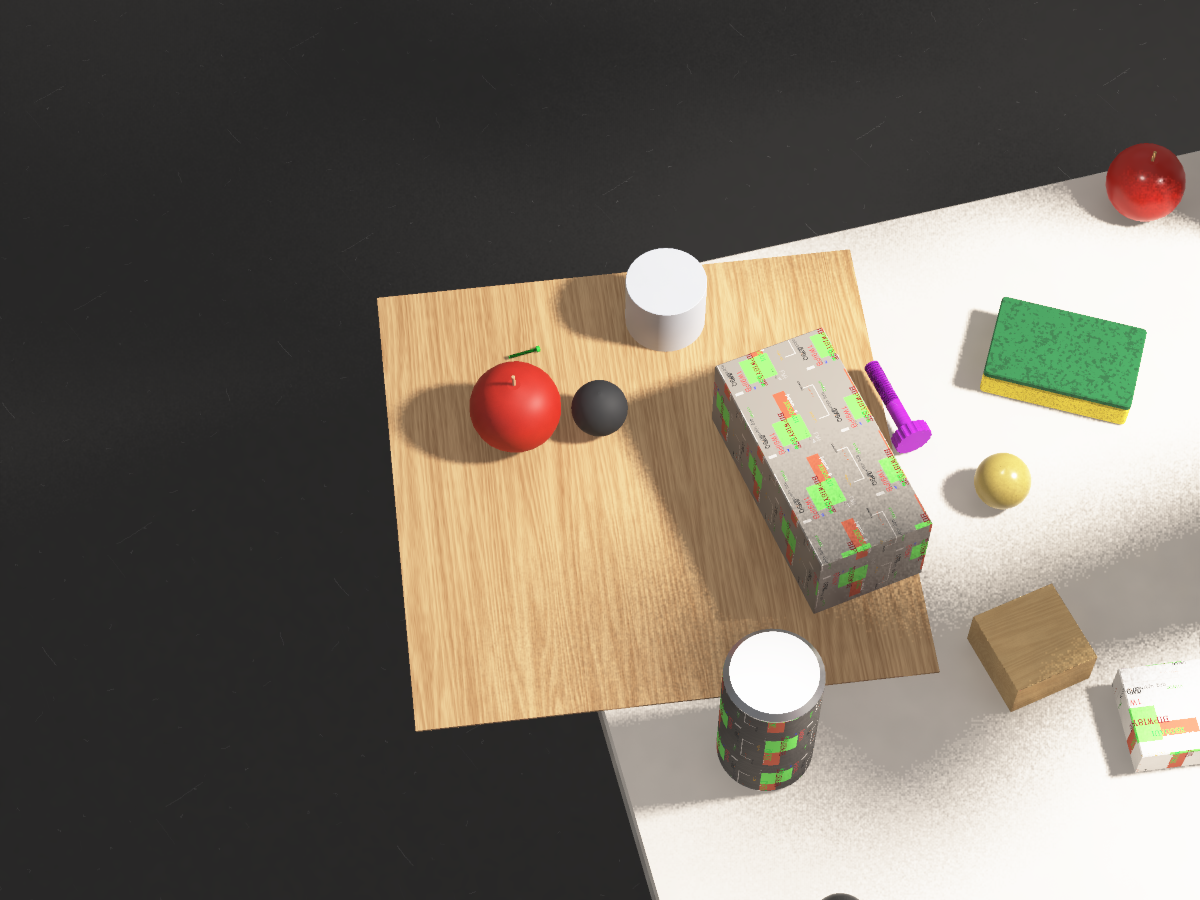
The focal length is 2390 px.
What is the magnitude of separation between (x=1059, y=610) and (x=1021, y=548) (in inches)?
3.04

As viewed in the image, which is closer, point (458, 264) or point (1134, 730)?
point (1134, 730)

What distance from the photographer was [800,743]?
156.3cm

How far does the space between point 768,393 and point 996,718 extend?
10.87 inches

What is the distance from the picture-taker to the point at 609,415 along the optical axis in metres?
1.731

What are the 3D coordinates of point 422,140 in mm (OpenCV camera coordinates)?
(-227, -396, 3063)

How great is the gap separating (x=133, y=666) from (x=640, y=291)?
113.5 cm

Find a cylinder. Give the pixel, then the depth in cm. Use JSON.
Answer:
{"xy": [665, 299], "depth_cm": 176.3}

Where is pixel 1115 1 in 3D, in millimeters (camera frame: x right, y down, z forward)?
(684, -595, 3175)

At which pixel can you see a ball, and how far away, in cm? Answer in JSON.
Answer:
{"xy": [1002, 480], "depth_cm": 169.9}

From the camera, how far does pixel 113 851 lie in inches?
101.49

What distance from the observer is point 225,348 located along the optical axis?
290.4 centimetres

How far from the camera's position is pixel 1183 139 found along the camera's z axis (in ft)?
10.032

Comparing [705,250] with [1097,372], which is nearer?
[1097,372]

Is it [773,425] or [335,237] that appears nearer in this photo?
[773,425]

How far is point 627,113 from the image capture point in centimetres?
308.4

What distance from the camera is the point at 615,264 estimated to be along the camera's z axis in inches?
116.69

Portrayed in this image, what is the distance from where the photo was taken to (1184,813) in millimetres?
1612

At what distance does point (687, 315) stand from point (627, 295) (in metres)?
0.047
